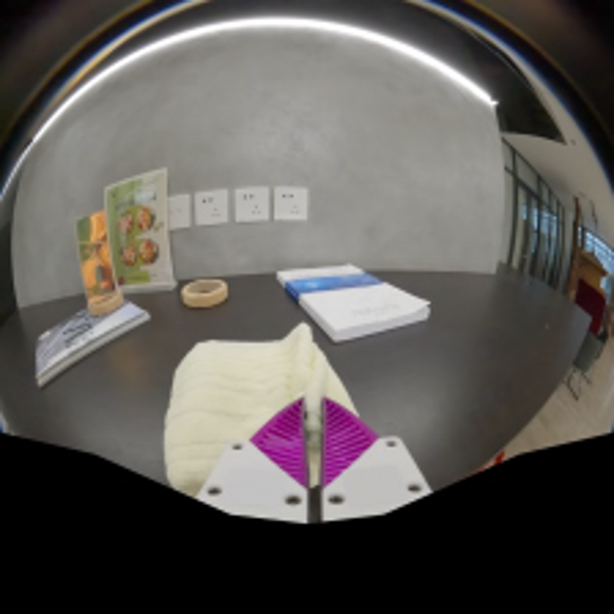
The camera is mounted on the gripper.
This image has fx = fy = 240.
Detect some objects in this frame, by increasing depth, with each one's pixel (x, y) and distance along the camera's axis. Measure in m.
white blue paper stack: [346, 302]; 0.432 m
tape roll: [201, 291]; 0.500 m
white wall socket: [179, 209]; 0.519 m
white wall socket: [209, 206]; 0.537 m
white wall socket: [253, 204]; 0.561 m
white wall socket: [291, 204]; 0.583 m

